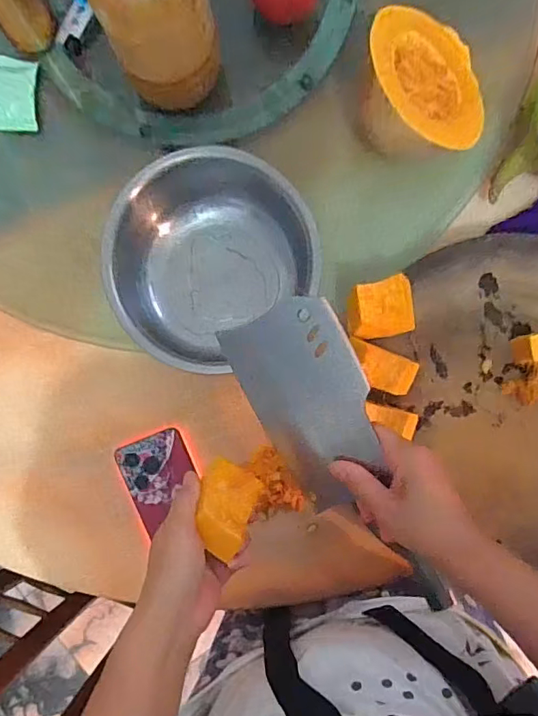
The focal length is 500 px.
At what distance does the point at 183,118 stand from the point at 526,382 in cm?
45.0

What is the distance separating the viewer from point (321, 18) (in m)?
0.612

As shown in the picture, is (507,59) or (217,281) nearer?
(217,281)

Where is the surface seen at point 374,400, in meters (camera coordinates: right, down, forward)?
(0.106, 0.048, 0.497)

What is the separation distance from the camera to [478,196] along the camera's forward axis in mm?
576

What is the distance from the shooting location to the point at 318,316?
393 mm

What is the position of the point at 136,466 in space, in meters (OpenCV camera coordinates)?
(-0.147, 0.128, 0.557)

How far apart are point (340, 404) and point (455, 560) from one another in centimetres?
15.2

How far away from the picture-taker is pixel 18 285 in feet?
1.990

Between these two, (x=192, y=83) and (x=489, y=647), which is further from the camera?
(x=192, y=83)

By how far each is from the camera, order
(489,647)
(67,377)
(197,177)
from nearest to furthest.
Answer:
(489,647), (197,177), (67,377)

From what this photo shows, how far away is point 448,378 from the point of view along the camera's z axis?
52.7cm

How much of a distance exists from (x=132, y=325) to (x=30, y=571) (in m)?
0.312

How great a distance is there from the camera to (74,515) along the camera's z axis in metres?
0.576

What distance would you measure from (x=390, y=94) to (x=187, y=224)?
21.2 centimetres

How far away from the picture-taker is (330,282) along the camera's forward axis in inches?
22.85

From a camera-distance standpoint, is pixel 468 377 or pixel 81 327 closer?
pixel 468 377

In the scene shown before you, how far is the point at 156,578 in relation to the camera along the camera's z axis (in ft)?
1.154

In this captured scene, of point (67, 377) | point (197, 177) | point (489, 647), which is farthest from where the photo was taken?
point (67, 377)

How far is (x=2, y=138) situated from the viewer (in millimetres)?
621

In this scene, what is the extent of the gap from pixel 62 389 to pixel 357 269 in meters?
0.357

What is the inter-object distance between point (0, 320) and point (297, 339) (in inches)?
14.70

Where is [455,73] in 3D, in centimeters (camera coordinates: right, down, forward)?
(18.1, -25.4, 54.8)
